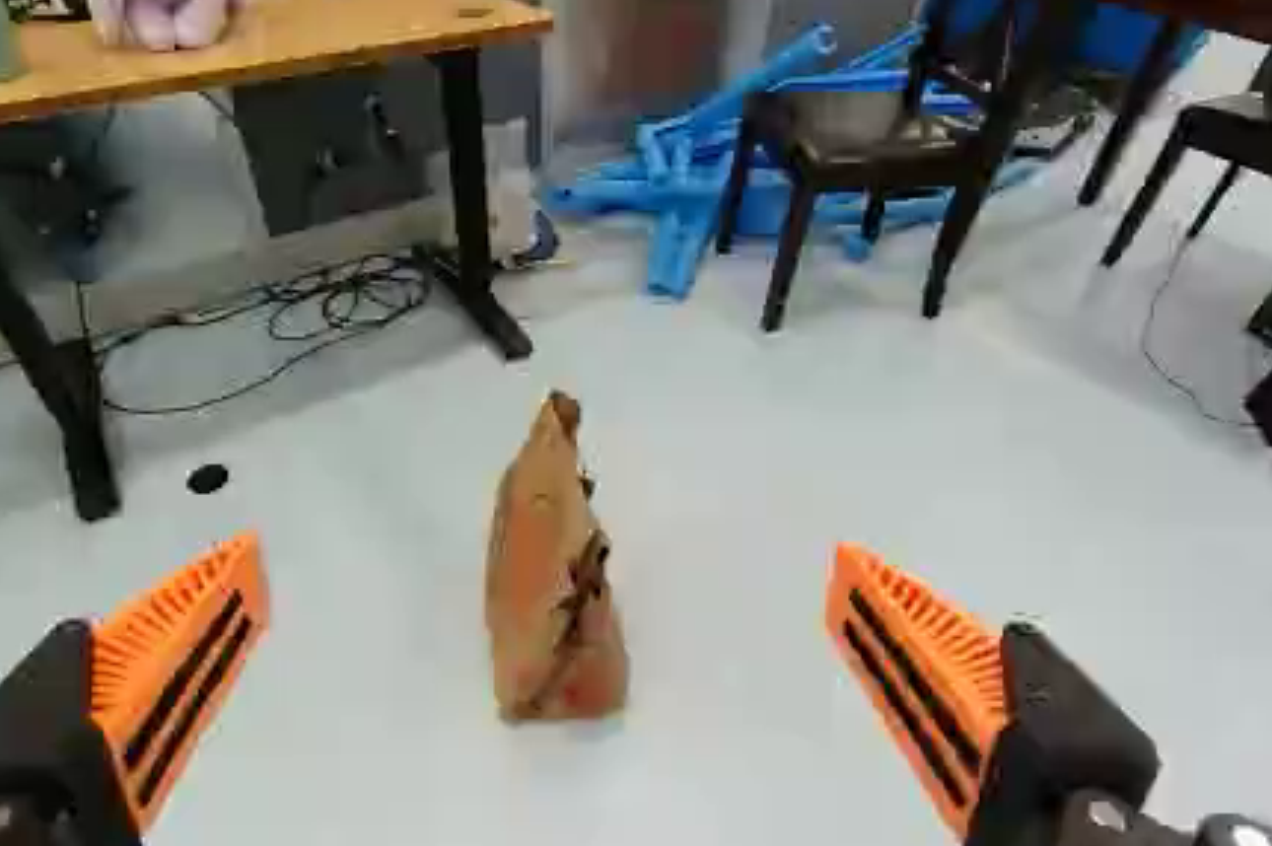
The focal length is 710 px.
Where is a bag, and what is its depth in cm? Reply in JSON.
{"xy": [554, 601], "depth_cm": 88.1}
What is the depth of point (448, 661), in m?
1.068
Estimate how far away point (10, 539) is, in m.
1.229
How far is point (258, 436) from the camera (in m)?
1.430
